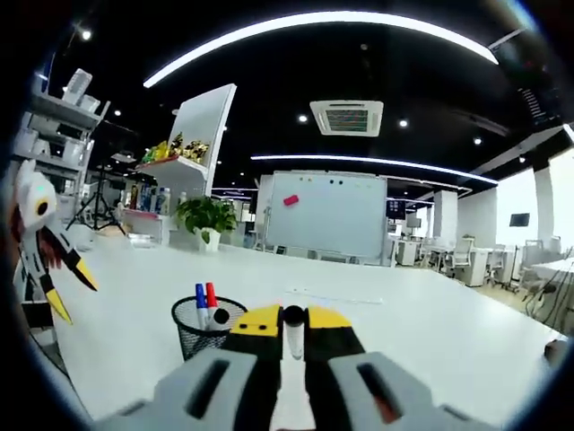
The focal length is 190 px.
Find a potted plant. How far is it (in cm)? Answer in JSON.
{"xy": [206, 215], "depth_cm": 87.8}
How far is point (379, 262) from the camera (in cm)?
125.0
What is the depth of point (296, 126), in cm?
323.7
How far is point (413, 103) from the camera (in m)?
2.016
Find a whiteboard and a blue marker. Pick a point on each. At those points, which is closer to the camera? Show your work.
Whiteboard: pixel (337, 215), depth ~ 135.4 cm
Blue marker: pixel (200, 296), depth ~ 19.1 cm
Comparison: 19.1 < 135.4
Closer to the camera: blue marker
